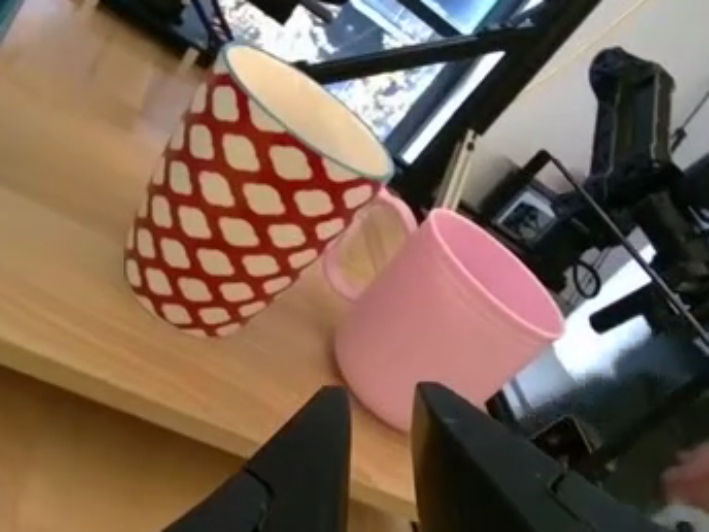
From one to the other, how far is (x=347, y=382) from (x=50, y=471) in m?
0.151

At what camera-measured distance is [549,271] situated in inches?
36.25

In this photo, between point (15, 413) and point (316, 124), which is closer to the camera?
point (15, 413)

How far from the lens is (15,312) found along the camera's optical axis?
0.235 metres

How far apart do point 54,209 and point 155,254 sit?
6.1 centimetres

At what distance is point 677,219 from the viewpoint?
0.833 meters

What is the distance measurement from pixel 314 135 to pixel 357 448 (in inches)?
5.73

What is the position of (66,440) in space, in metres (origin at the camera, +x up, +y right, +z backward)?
(-0.071, -0.117, -0.261)

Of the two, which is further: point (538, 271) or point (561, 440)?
point (538, 271)

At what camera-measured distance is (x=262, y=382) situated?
302 mm

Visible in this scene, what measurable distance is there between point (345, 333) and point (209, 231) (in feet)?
0.394

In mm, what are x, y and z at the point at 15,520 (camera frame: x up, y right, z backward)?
(-90, -120, -224)

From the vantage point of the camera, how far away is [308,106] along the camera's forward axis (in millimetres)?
299

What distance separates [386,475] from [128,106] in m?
0.352

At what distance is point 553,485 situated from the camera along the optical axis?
68mm

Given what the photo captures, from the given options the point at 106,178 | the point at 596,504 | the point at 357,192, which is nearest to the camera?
the point at 596,504

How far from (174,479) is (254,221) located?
0.399 ft

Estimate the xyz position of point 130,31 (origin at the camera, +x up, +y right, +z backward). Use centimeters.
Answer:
(22.4, -21.5, -63.2)

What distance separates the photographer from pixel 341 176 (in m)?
0.242

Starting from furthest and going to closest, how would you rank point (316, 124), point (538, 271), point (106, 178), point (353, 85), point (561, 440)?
1. point (538, 271)
2. point (353, 85)
3. point (561, 440)
4. point (106, 178)
5. point (316, 124)

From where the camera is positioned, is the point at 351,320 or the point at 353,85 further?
the point at 353,85

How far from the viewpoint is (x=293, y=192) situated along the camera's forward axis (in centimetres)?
24.3

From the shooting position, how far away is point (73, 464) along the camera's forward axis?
10.04 inches
